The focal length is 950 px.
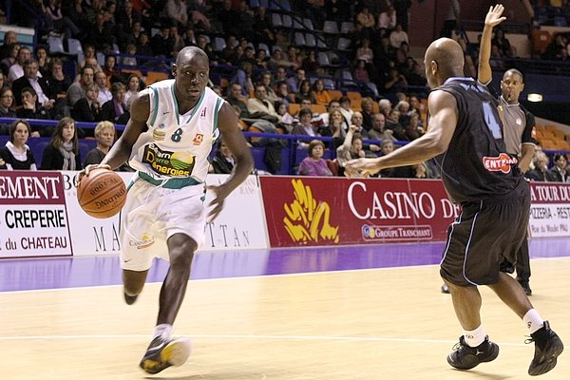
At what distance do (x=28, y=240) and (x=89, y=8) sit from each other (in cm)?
860

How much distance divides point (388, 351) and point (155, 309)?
105 inches

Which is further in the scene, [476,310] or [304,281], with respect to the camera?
[304,281]

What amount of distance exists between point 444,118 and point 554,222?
602 inches

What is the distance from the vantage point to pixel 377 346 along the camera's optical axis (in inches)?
258

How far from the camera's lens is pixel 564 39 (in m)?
30.1

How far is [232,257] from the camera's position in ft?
43.4

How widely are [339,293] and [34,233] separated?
4.55 meters

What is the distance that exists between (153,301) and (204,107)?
3088 mm

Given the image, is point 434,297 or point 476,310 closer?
point 476,310

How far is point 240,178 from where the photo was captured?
247 inches

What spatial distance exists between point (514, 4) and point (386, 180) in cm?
1769

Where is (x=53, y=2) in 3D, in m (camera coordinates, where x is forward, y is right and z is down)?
(18.97, -4.61, -3.74)

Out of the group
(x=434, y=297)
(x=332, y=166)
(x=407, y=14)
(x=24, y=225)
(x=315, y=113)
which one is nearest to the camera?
(x=434, y=297)

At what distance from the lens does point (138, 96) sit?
6.21 m

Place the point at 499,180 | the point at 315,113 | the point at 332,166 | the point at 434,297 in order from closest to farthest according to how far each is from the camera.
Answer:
the point at 499,180, the point at 434,297, the point at 332,166, the point at 315,113

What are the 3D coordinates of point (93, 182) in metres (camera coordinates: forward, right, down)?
(6.01, -1.21, -0.04)

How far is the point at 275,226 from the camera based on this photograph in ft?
49.2

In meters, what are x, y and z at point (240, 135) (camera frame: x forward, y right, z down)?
(6.45, -0.30, -0.37)

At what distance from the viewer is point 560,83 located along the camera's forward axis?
93.6 feet

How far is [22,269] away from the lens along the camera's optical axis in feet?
36.3

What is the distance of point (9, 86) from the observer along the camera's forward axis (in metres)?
14.1

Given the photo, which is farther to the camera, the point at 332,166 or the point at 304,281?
the point at 332,166
